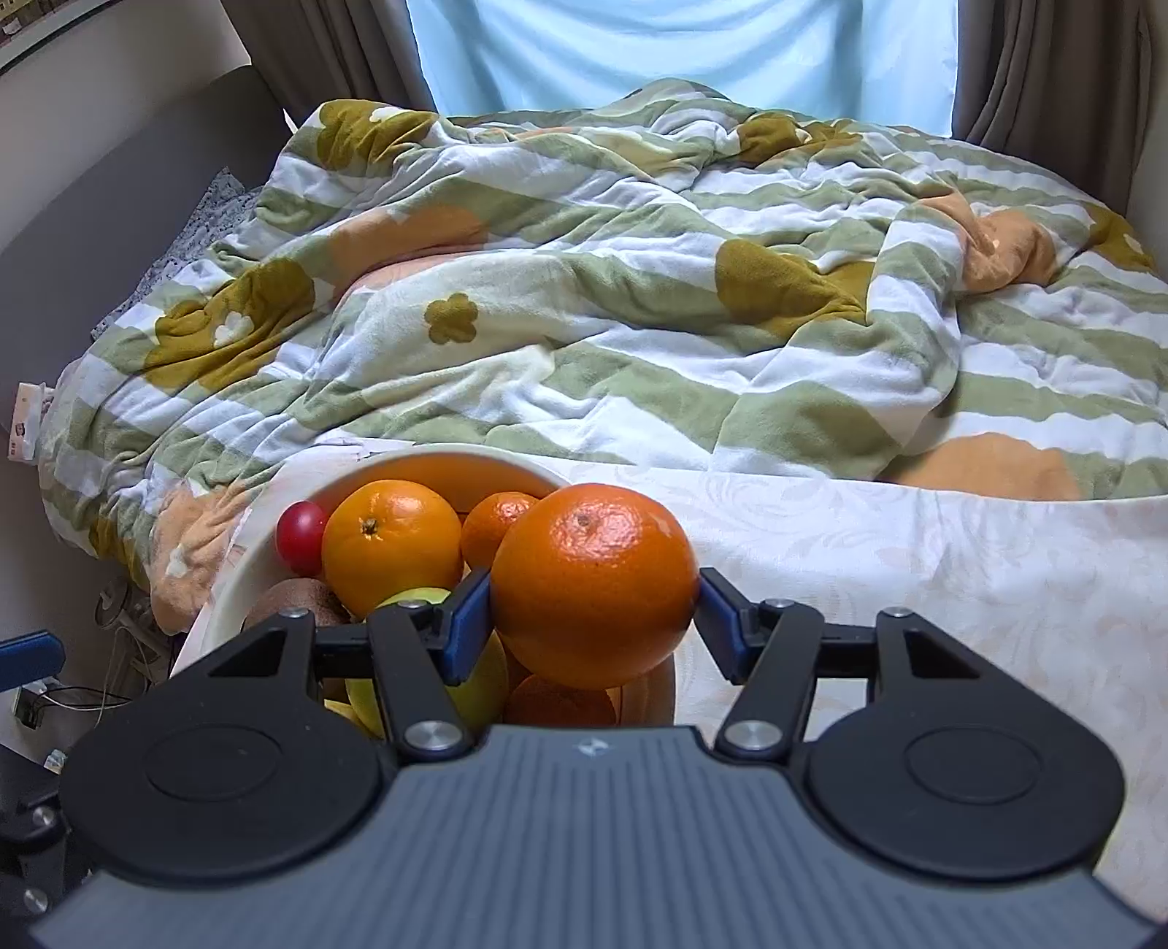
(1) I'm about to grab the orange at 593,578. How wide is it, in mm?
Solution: 47 mm
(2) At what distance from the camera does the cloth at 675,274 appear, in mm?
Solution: 543 mm
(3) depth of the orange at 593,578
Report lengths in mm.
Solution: 113 mm
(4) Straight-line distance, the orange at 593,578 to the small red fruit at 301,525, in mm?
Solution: 145 mm
